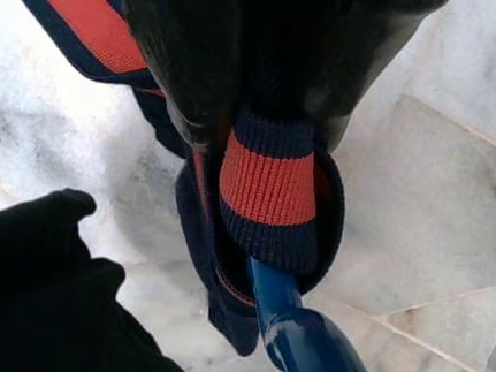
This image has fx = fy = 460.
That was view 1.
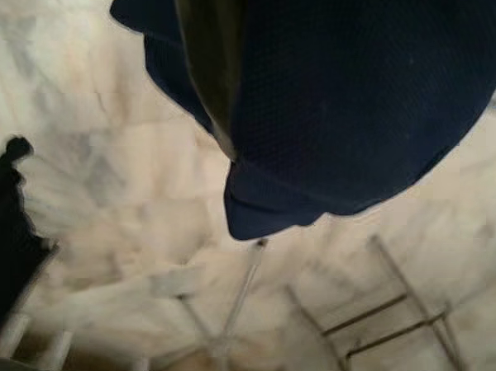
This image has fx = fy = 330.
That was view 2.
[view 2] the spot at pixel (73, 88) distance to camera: 0.808 m
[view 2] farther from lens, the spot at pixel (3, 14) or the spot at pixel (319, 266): the spot at pixel (319, 266)
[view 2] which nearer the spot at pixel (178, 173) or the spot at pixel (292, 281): the spot at pixel (178, 173)
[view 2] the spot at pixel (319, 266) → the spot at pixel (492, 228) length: 0.662 m
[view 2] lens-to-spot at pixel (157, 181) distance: 0.990 m
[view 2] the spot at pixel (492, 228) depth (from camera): 1.218 m
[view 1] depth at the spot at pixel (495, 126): 0.668 m
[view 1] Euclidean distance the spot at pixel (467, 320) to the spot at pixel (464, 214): 0.168 m
